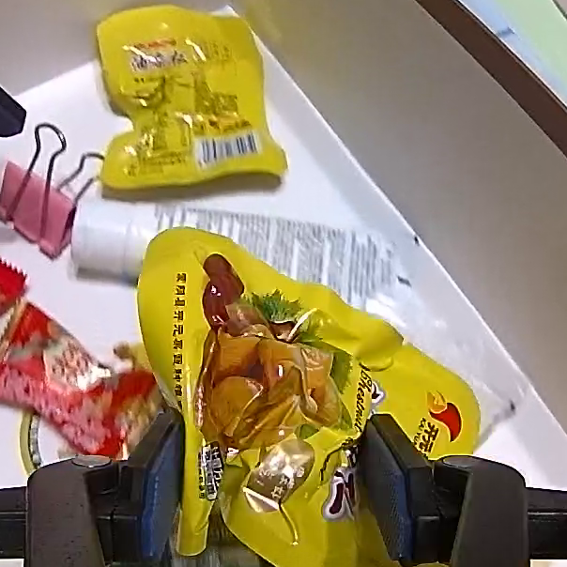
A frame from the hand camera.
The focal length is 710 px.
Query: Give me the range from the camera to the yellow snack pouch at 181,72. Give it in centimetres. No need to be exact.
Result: 32 centimetres
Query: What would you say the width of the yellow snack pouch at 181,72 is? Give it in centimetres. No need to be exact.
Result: 7 centimetres
